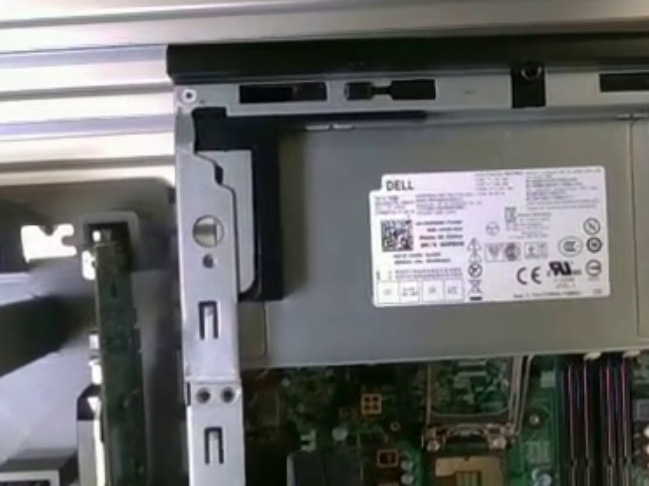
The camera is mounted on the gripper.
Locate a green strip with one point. (118, 376)
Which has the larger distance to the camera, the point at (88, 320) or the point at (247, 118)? The point at (88, 320).
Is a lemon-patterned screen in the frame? No.
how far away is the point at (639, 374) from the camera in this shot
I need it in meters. 0.379 meters.
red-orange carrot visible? No.
